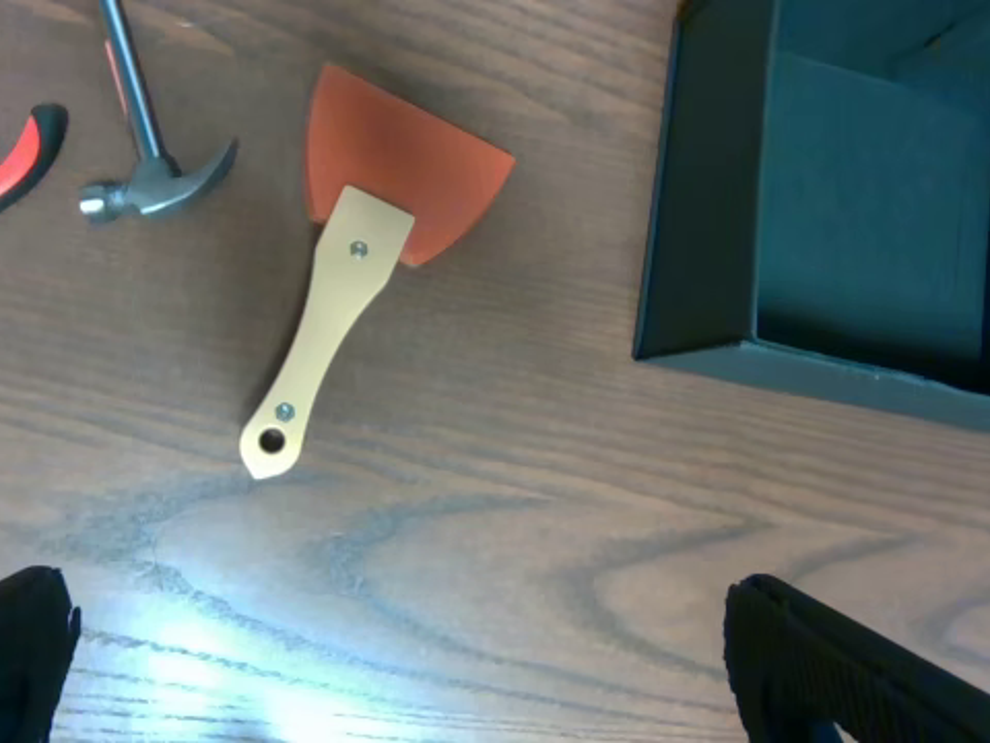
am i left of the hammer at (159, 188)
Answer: No.
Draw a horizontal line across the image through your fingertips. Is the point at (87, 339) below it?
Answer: No.
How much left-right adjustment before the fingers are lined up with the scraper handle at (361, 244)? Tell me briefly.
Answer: 0.7 inches left or so.
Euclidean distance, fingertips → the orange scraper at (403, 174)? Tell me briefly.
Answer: Roughly 9.4 inches.
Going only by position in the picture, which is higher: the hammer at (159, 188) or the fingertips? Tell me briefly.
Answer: The hammer at (159, 188) is higher in the picture.
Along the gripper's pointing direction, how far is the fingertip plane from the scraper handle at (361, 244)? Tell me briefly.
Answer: Roughly 8.2 inches.
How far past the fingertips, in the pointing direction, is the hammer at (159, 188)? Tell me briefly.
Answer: Estimated 8.3 inches.
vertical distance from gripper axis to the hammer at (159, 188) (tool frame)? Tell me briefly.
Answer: That's 0.7 inches up, gripper frame.
